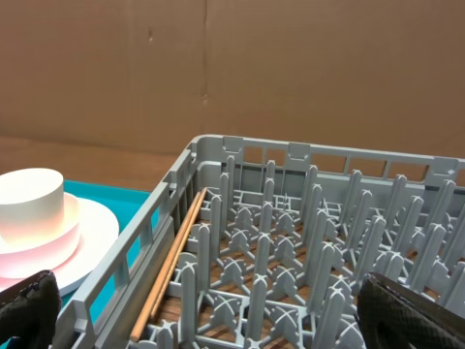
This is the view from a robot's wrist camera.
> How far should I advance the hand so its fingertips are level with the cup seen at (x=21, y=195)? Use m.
0.205
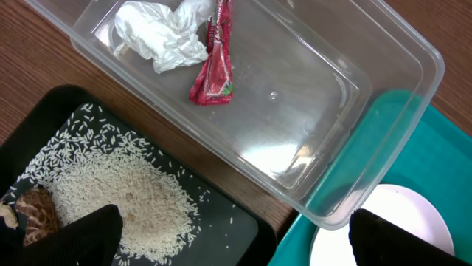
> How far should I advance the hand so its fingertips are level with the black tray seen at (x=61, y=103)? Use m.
0.158
